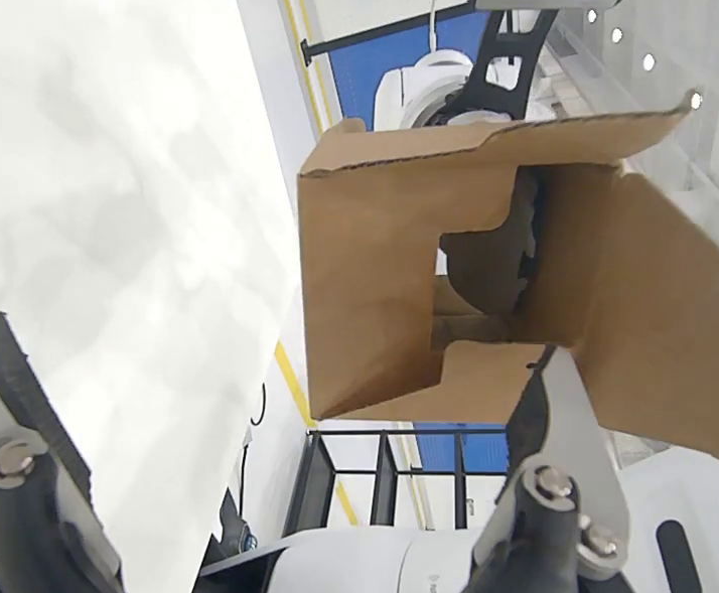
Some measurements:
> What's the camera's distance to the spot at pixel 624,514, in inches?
3.4 in.
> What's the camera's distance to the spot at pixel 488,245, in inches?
7.0 in.
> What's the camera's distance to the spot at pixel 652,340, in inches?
4.8 in.
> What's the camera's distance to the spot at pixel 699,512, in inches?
15.6 in.
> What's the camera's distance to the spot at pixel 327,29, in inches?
111.6 in.
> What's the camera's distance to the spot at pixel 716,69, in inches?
188.1 in.
